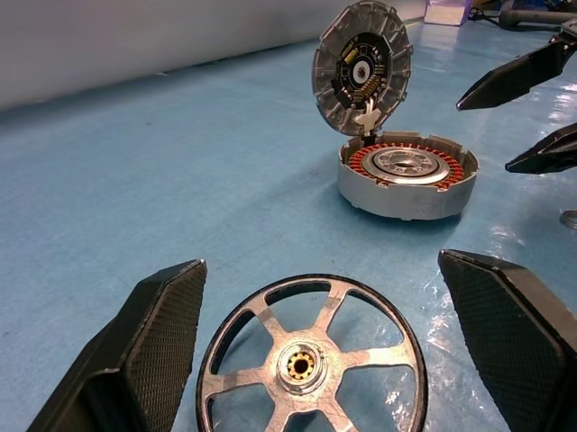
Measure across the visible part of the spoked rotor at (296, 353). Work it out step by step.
Physical span ≈ 8.3 cm
Edge pixels: (206, 353), (421, 353)
Span in pixels = 421 - 206 = 215 px
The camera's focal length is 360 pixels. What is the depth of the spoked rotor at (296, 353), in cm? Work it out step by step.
Depth = focal length * physical span / span in pixels = 360 * 8.3 / 215 = 13.9 cm
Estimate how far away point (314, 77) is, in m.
0.252
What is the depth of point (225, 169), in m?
0.311
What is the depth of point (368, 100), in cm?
27.5
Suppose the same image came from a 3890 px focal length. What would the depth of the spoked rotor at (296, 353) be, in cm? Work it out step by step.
Depth = focal length * physical span / span in pixels = 3890 * 8.3 / 215 = 150.2 cm
